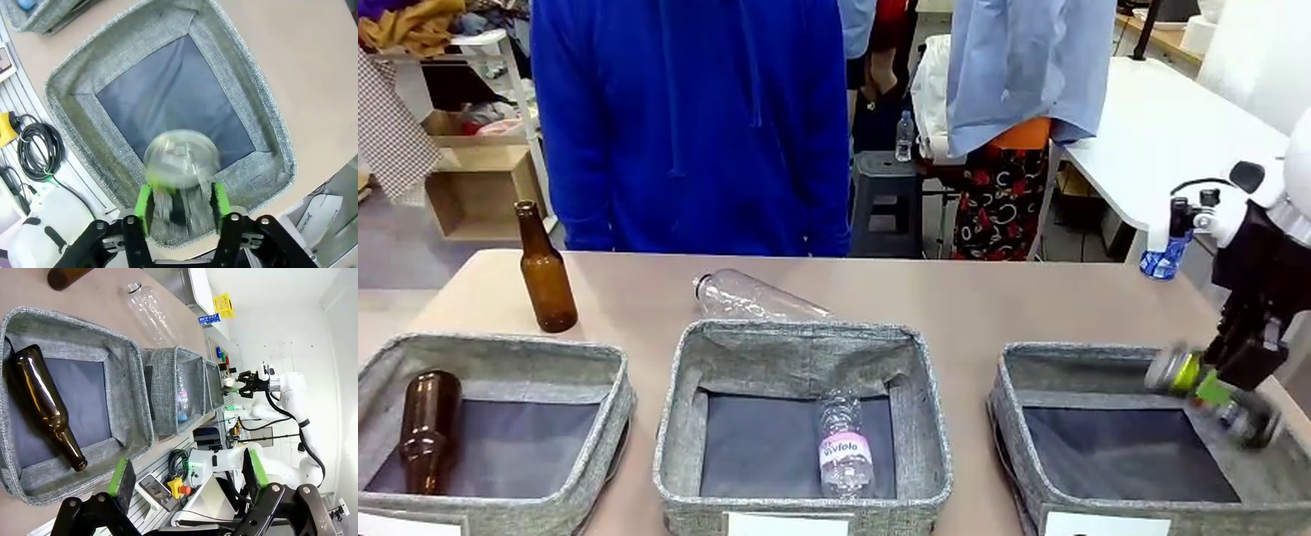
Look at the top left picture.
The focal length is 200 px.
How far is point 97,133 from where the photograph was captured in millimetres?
279

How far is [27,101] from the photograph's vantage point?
0.42 m

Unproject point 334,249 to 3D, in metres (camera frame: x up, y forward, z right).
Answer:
(-1.436, 1.714, 2.007)

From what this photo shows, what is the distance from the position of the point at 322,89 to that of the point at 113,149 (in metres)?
0.36

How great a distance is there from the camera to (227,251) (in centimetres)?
7.8

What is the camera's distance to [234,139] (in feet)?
0.96

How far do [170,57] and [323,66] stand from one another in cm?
26.1

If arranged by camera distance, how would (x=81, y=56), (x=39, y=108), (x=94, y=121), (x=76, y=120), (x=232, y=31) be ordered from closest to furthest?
(x=232, y=31) → (x=81, y=56) → (x=76, y=120) → (x=94, y=121) → (x=39, y=108)

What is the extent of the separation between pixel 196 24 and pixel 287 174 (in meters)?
0.24

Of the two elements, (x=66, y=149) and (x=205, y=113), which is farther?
(x=66, y=149)

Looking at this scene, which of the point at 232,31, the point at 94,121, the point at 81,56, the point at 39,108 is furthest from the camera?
the point at 39,108

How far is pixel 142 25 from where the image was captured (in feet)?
0.77

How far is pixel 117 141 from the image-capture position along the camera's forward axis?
0.953 feet

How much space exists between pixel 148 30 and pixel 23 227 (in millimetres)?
445

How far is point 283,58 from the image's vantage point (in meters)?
0.27

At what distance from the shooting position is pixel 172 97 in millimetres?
278

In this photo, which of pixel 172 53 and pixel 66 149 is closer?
pixel 172 53

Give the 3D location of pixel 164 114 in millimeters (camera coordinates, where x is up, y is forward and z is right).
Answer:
(34, 284, -21)

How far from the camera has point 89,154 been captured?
9.03 inches

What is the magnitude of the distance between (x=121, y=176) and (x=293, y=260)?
25.3 centimetres

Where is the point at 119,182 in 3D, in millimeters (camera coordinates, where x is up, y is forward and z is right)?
(-61, 264, -80)

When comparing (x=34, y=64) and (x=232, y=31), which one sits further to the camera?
(x=34, y=64)

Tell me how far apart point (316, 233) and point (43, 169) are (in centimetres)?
234.0
